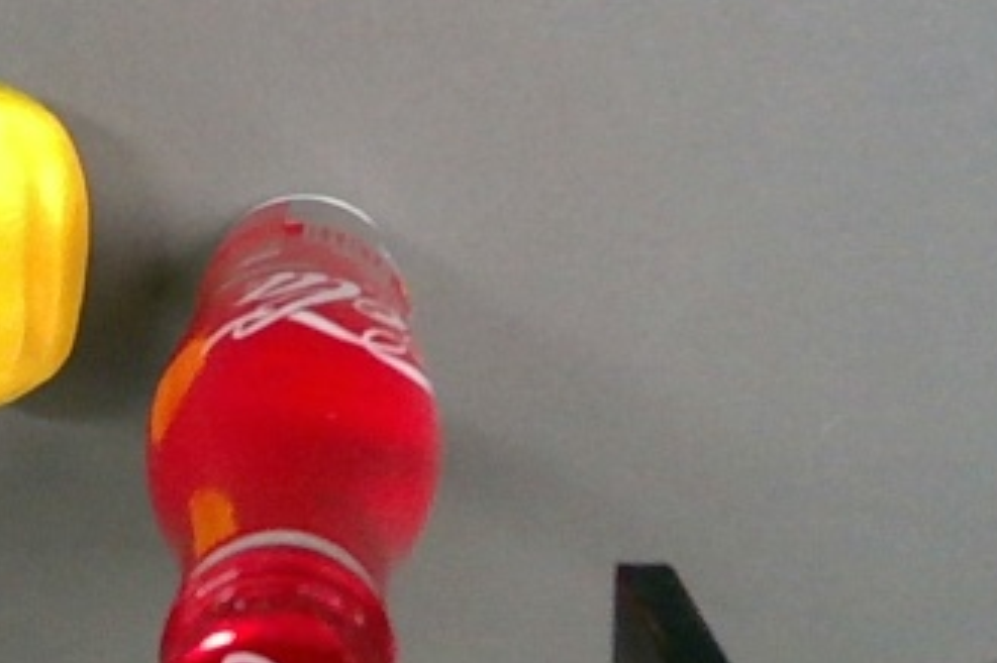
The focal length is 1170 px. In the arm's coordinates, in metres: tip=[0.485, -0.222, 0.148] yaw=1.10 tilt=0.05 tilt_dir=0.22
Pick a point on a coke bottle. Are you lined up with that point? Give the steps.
Coke bottle: at (298, 661)
Spot straight below the gripper: (255, 587)
Offset right in the image: about 0.006 m
Offset up in the image: about 0.014 m (measured in the arm's xy plane; from this camera angle, the point appears below the landing spot)
Image right, in the arm's axes = (cos(yaw), sin(yaw)) = (cos(1.10), sin(1.10)) = (0.454, 0.891)
Image up, in the arm's axes = (-sin(yaw), cos(yaw)) = (-0.891, 0.454)
Move = offset right * image right + offset up * image up = 0.006 * (0.454, 0.891) + 0.014 * (-0.891, 0.454) = (-0.010, 0.012) m
Goal = tip + move = (0.485, -0.222) + (-0.010, 0.012) = (0.475, -0.210) m
Distance to move = sqrt((-0.010)^2 + 0.012^2) = 0.016 m
Lined up (within 0.02 m)? 0.016 < 0.02, so yes
